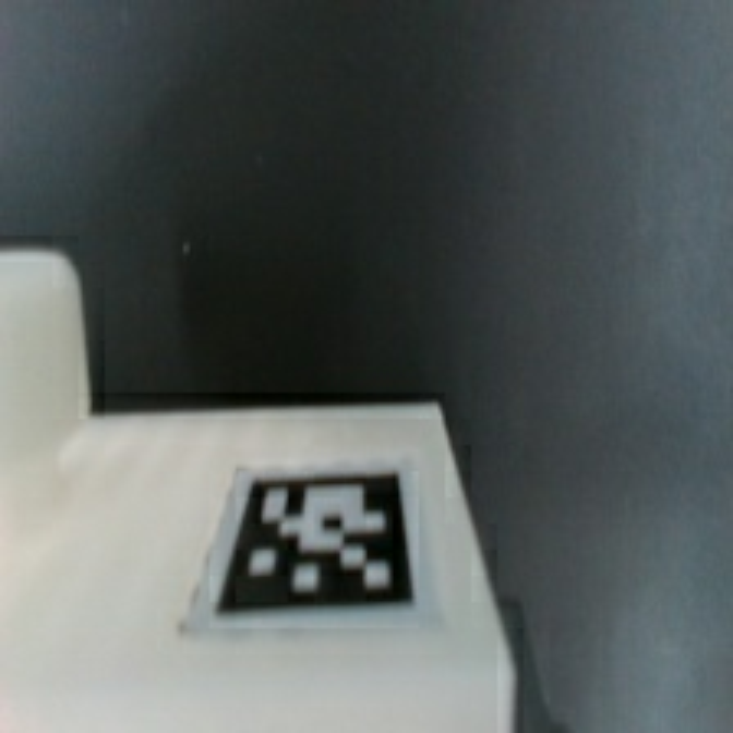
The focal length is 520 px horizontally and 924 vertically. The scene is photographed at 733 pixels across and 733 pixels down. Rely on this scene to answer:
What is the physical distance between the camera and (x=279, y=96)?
7.9cm

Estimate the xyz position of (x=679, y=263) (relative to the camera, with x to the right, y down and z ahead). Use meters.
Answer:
(0.050, -0.009, 0.084)

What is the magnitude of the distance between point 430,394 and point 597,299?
1.12 inches

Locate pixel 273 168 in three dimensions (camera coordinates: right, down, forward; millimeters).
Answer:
(-15, -17, 81)

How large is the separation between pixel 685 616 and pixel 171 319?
0.094m

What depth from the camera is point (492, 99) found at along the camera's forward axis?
0.080 meters

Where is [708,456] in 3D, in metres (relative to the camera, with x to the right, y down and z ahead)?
(0.058, 0.009, 0.089)

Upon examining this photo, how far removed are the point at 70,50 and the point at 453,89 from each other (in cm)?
5.8

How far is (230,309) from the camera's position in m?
0.084

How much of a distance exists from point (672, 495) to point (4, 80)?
0.115 metres

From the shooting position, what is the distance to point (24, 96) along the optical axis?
0.079 metres

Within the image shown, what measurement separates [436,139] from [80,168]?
2.18 inches

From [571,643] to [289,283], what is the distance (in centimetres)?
6.2

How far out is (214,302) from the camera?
0.275 ft

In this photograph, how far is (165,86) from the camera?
3.11 inches

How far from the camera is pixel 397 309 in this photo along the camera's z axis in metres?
0.084

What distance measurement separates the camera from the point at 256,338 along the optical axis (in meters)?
0.085

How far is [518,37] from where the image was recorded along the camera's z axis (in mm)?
79
